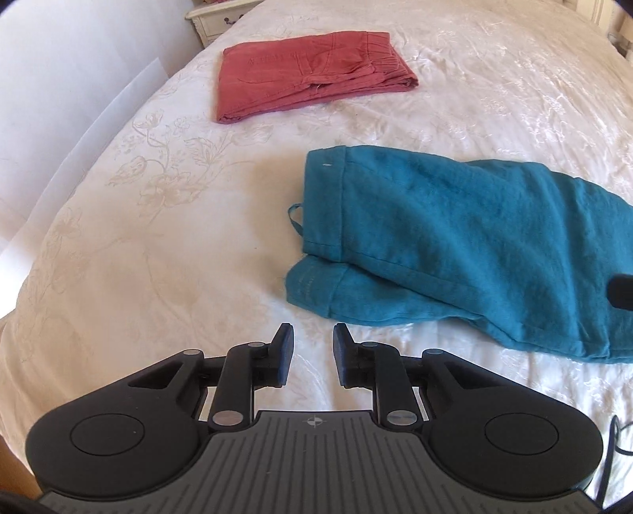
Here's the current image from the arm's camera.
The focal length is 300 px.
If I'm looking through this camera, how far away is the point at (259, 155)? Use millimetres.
It's about 326 millimetres away.
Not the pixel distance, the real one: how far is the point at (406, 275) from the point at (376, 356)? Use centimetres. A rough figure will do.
My estimate is 14 centimetres.
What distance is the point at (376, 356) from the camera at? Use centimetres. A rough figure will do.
About 10 centimetres from the camera.
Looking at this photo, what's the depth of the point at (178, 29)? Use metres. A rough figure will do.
Depth: 1.04 metres.
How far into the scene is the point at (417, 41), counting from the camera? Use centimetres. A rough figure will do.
About 45 centimetres from the camera.
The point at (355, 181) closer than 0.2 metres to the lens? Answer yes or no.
no
